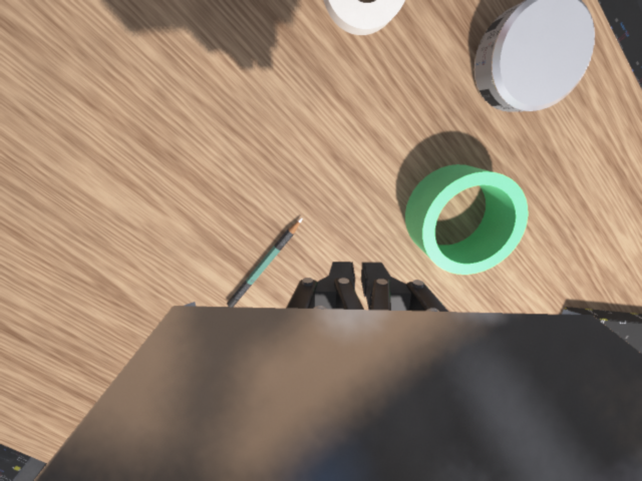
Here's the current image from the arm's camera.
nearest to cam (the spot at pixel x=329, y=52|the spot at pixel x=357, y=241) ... The spot at pixel x=329, y=52.
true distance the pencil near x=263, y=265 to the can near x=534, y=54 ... 29.8 cm.
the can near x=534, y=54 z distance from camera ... 24.7 cm.
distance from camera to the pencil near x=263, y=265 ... 32.3 cm.
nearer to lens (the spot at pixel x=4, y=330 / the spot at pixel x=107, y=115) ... The spot at pixel x=107, y=115.
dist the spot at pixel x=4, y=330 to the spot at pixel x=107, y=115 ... 26.7 cm.
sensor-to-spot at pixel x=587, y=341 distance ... 7.6 cm.
